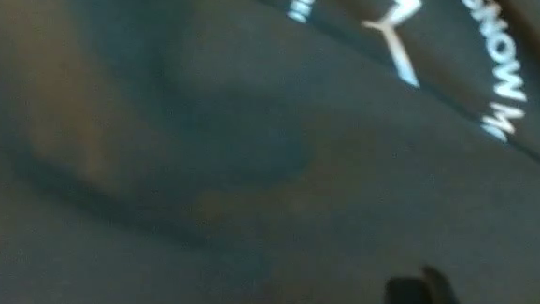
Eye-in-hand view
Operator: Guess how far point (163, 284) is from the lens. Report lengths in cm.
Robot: about 25.6 cm
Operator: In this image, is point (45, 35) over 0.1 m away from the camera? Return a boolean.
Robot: true
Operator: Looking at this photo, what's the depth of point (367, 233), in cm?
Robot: about 25.6 cm
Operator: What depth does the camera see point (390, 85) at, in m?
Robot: about 0.244 m
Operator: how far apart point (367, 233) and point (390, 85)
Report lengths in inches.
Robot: about 1.8 in
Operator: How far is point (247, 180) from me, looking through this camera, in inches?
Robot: about 9.9 in
